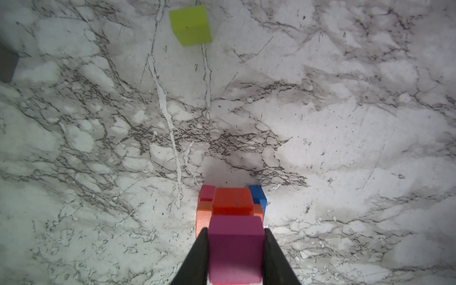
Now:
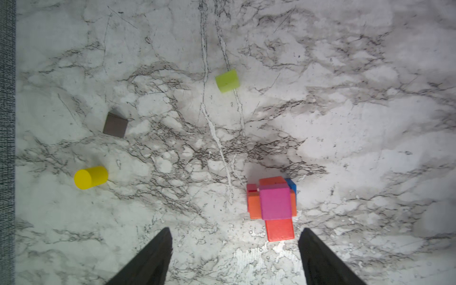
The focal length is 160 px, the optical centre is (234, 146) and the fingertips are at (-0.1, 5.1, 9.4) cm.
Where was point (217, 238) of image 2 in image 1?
[154, 248]
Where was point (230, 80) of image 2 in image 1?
[193, 22]
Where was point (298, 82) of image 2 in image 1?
[295, 57]
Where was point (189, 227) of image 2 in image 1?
[114, 231]
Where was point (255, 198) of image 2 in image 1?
[207, 213]
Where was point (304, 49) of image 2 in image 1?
[312, 7]
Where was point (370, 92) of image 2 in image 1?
[380, 92]
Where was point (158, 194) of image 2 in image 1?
[70, 181]
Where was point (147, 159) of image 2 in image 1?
[52, 125]
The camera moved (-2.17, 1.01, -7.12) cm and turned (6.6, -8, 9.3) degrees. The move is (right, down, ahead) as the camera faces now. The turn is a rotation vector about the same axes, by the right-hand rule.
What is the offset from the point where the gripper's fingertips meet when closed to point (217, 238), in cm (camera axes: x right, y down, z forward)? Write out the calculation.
Same point in image 1: (154, 248)
Lens distortion: small
Without the rotation = (154, 248) rotated by (-6.6, 8, -9.3) degrees = (194, 280)
Shift in y = 280 - 238 = 42 px
Pixels from centre = 280 - 146 = 134 px
Depth = (focal length * move down - pixels from centre * move ahead) / shift = (160 * 1.01 - 134 * (-7.12)) / 42 = (161.6 - (-954.08)) / 42 = 1115.68 / 42 = 26.6 cm
Right of the camera ~ -2.9 cm
Down from the camera ~ 14.4 cm
Offset = (right, down, depth) - fingertips = (-2.9, 14.4, 26.6) - (-0.1, 5.1, 9.4) = (-2.8, 9.3, 17.2) cm
Between the fingers? no
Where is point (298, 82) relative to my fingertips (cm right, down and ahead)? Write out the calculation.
Same point in image 1: (295, 57)
Lens distortion: small
Without the rotation = (295, 57) rotated by (-6.6, 8, -9.3) degrees = (303, 65)
Shift in y = 65 - 82 = -17 px
Pixels from centre = 65 - 146 = -81 px
Depth = (focal length * move down - pixels from centre * move ahead) / shift = (160 * 1.01 - (-81) * (-7.12)) / (-17) = (161.6 - 576.72) / (-17) = -415.12 / (-17) = 24.4 cm
Right of the camera ~ 9.7 cm
Down from the camera ~ -9.1 cm
Offset = (right, down, depth) - fingertips = (9.7, -9.1, 24.4) - (-0.1, 5.1, 9.4) = (9.8, -14.2, 15.0) cm
Between the fingers? no
